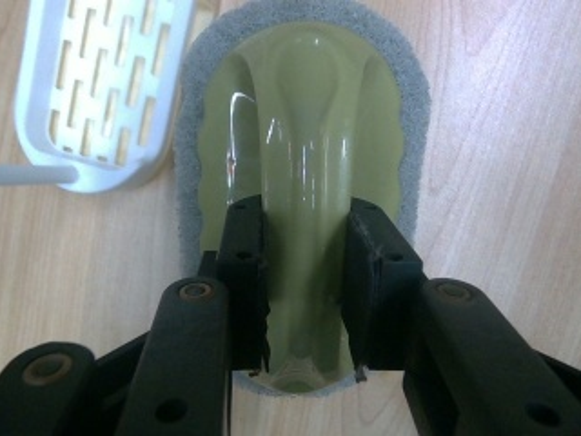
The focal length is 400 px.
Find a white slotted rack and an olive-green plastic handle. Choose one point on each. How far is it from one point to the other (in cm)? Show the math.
White slotted rack: pixel (102, 89), depth ≈ 18.5 cm
Olive-green plastic handle: pixel (307, 137), depth ≈ 9.1 cm
Offset in the image plane ≈ 9.6 cm
Depth offset = 18.5 − 9.1 = 9.4 cm
Straight-line distance = √(offset in the image plane² + depth offset²) = √(9.6² + 9.4²) = 13.4 cm
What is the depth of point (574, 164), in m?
0.165
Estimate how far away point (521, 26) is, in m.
0.162
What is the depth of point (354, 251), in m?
0.089
